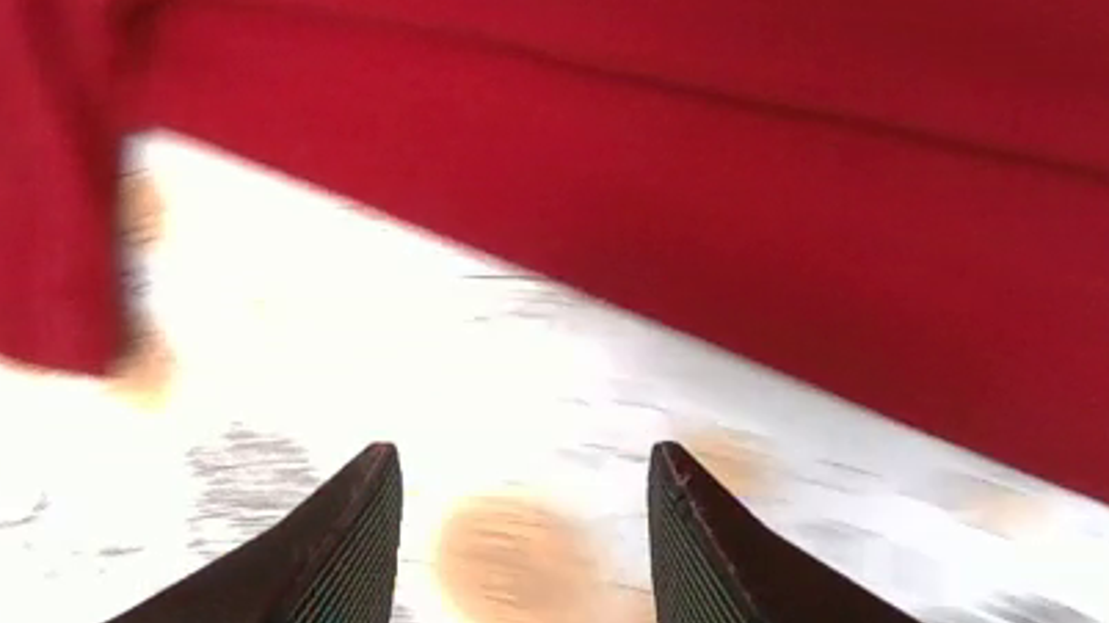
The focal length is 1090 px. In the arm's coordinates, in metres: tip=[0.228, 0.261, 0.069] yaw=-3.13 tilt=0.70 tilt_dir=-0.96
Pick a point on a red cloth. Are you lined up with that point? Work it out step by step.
Red cloth: pixel (920, 28)
Spot straight below the gripper: (658, 351)
Offset right in the image ≈ 0.041 m
Offset up in the image ≈ 0.058 m
Image right, in the arm's axes = (cos(yaw), sin(yaw)) = (cos(-3.13), sin(-3.13)) = (-1.000, -0.012)
Image up, in the arm's axes = (-sin(yaw), cos(yaw)) = (0.012, -1.000)
Move = offset right · image right + offset up · image up = 0.041 · (-1.000, -0.012) + 0.058 · (0.012, -1.000) = (-0.040, -0.058) m
New position = tip + move = (0.228, 0.261) + (-0.040, -0.058) = (0.188, 0.203) m
Distance to move = √((-0.040)² + (-0.058)²) = 0.070 m
Lined up (within 0.02 m)? 0.070 ≥ 0.02, so no
